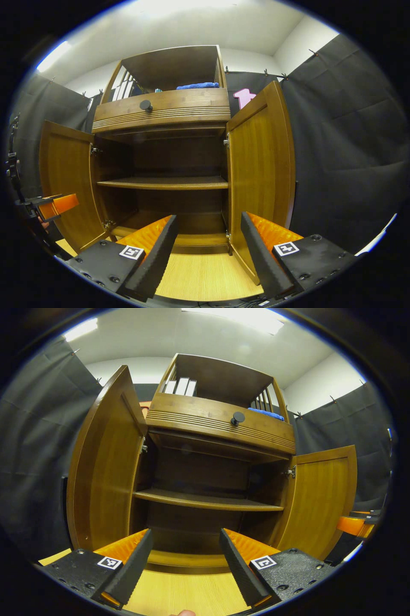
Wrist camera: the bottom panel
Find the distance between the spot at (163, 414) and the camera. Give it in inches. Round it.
approx. 15 inches
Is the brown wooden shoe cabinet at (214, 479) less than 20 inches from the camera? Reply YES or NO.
NO
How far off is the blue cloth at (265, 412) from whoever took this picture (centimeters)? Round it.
approx. 49 centimeters
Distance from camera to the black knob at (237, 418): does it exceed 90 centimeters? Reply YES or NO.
NO
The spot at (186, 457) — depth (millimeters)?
approx. 705 millimeters
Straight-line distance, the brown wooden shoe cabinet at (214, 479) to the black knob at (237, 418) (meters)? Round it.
approx. 0.43 meters
